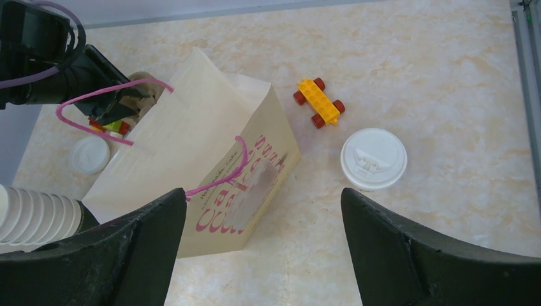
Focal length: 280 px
Looking at this photo, is the loose round white lid or the takeout coffee farther from where the picture was taken? Reply in plain English. Comparing the loose round white lid with the takeout coffee, the object at greater depth is the loose round white lid.
Looking at the takeout coffee, how wide is it? Reply in plain English. The physical width of the takeout coffee comes out to 8.7 centimeters.
